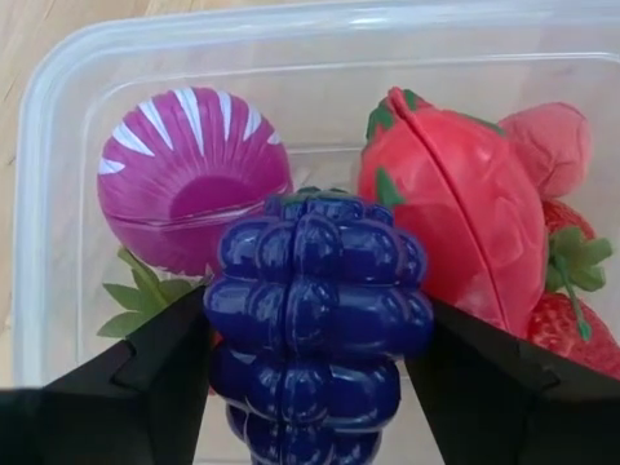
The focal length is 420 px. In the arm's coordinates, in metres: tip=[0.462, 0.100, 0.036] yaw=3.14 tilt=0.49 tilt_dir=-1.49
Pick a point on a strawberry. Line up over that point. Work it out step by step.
Strawberry: at (594, 342)
Going straight down, the gripper lands at: (313, 309)
Offset right in the picture ≈ 0.077 m
Offset up in the picture ≈ -0.011 m
Picture right, in the arm's axes = (cos(yaw), sin(yaw)) = (cos(3.14), sin(3.14)) = (-1.000, 0.002)
Picture up, in the arm's axes = (-sin(yaw), cos(yaw)) = (-0.002, -1.000)
Move = offset right * picture right + offset up * picture up = 0.077 * (-1.000, 0.002) + (-0.011) * (-0.002, -1.000) = (-0.077, 0.011) m
New position = tip + move = (0.462, 0.100) + (-0.077, 0.011) = (0.385, 0.111) m
Length of the move = sqrt((-0.077)^2 + 0.011^2) = 0.078 m
Lined up before the move (within 0.02 m)? 0.078 >= 0.02, so no
